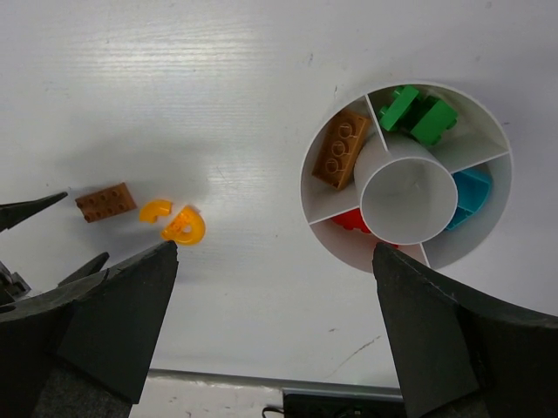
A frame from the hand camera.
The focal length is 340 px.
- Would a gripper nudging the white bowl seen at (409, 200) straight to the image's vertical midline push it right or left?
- left
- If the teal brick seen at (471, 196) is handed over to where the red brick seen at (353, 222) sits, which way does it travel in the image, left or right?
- left
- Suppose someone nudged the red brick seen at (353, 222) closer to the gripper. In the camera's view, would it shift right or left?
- left
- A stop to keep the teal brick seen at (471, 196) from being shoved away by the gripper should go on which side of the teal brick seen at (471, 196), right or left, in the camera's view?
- right
